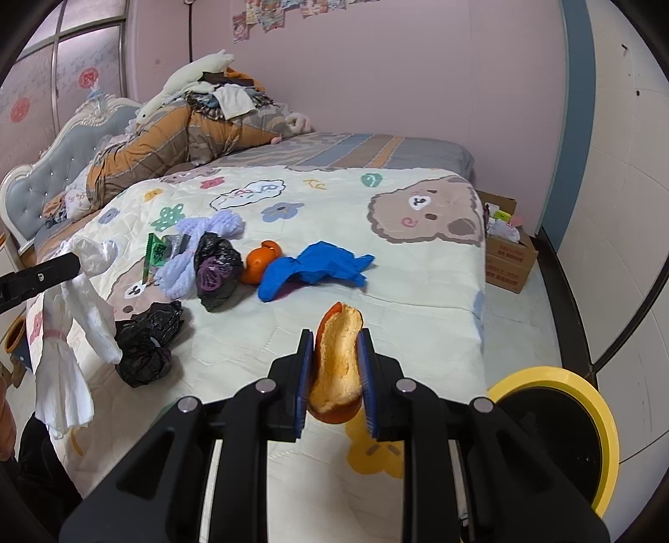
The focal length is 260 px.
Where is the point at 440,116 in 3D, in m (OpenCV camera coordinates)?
(0.627, -0.927, 1.247)

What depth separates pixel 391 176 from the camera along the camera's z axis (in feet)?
1.844

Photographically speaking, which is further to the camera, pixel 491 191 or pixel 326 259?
pixel 491 191

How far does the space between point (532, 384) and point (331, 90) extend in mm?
1812

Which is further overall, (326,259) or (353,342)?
(326,259)

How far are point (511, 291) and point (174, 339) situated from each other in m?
1.382

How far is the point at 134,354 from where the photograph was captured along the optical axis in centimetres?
15.8

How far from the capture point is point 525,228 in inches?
54.36

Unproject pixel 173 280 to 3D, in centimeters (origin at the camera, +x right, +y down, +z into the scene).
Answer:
(-20.0, 1.2, 27.1)

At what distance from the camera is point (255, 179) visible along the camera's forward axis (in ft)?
2.105

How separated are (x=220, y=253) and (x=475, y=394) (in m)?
0.286

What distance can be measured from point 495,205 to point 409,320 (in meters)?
1.553

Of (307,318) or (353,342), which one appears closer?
(353,342)

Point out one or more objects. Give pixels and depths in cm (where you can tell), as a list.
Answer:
- green snack wrapper [156, 252]: 28.4 cm
- yellow-rimmed black bin [556, 430]
- orange peel [260, 263]: 30.0 cm
- cardboard box [506, 259]: 104.1 cm
- blue glove [313, 269]: 26.9 cm
- quilt [418, 267]: 30.0 cm

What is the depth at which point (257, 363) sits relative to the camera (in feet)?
0.695

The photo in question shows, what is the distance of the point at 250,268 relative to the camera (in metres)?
0.298

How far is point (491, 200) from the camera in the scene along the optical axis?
1383mm

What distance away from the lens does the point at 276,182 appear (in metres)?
0.605
